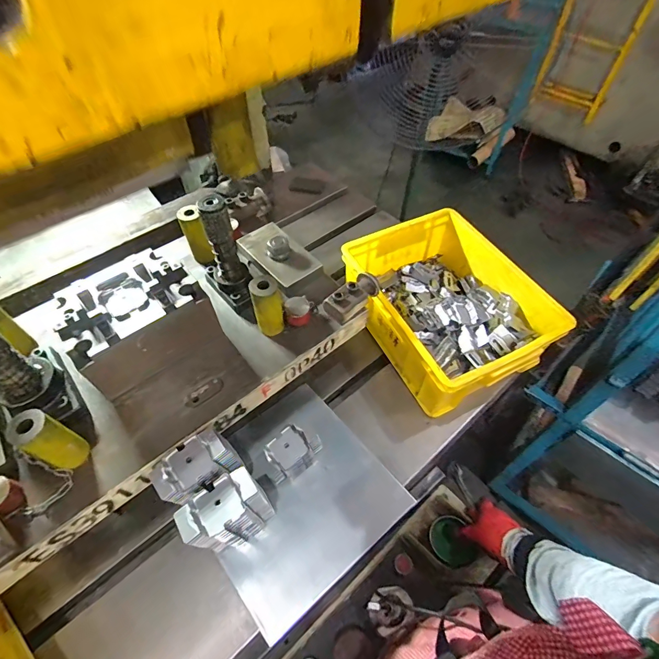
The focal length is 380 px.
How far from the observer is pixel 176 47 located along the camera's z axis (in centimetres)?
13.2

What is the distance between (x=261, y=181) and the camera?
3.216 feet

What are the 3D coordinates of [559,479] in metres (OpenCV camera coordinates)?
(0.892, 0.582, 1.470)

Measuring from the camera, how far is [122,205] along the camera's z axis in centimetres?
112.7

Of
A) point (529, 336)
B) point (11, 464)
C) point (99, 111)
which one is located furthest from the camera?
point (529, 336)

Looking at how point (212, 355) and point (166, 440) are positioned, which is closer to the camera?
point (166, 440)

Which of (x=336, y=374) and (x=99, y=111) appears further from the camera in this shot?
(x=336, y=374)

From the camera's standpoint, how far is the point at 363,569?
0.652 metres

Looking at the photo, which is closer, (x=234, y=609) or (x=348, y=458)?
(x=234, y=609)

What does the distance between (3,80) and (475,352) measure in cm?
61.9

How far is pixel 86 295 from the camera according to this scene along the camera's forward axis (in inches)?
19.70

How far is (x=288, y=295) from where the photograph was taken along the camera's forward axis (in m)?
0.646

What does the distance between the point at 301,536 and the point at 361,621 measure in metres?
0.182

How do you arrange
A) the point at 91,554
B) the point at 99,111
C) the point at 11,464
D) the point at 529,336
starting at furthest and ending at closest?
the point at 529,336 > the point at 91,554 > the point at 11,464 > the point at 99,111

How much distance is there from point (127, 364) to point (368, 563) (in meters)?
0.516

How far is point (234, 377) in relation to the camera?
557 mm

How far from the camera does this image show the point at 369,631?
22.99 inches

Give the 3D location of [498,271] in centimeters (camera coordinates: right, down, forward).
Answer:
(32.3, -11.0, 72.4)

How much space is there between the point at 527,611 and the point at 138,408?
56.5 centimetres

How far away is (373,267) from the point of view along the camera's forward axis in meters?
0.799

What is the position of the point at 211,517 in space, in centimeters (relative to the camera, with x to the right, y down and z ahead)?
(-13.5, 21.4, 43.1)

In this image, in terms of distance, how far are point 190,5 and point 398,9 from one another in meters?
0.106

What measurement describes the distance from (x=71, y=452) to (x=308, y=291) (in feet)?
1.320
